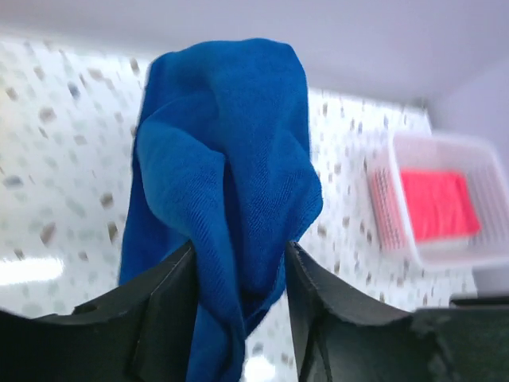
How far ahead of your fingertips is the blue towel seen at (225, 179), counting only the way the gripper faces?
~2.3 centimeters
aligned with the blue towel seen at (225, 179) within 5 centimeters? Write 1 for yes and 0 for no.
1
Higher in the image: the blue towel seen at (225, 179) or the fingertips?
the blue towel seen at (225, 179)
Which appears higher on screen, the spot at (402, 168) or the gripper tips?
the spot at (402, 168)
